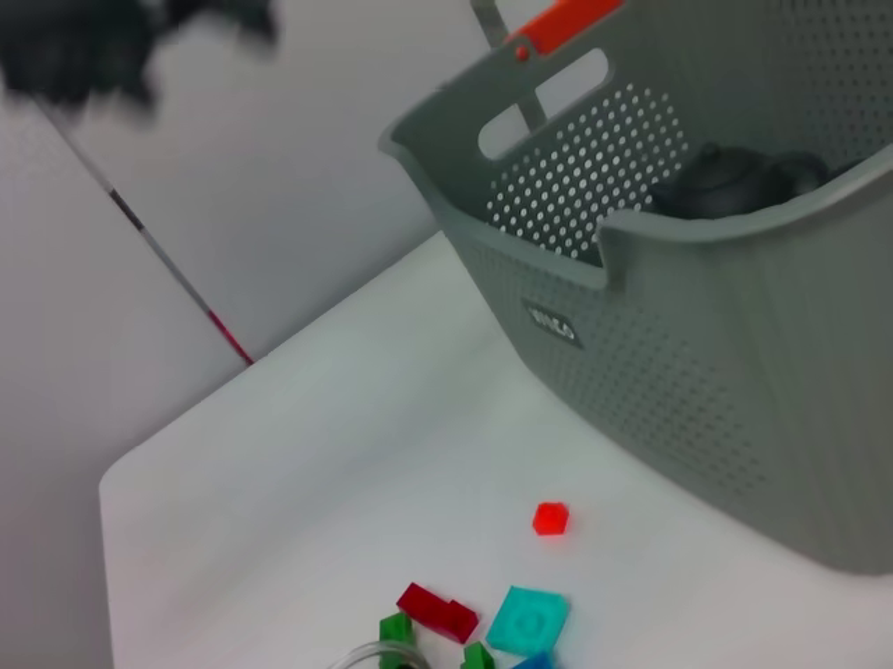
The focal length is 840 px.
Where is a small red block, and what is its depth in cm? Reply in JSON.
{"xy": [550, 521], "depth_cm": 47.0}
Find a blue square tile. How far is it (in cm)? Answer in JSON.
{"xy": [532, 616], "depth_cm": 42.4}
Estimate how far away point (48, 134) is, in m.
0.73
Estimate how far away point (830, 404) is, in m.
0.29
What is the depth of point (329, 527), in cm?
58.0
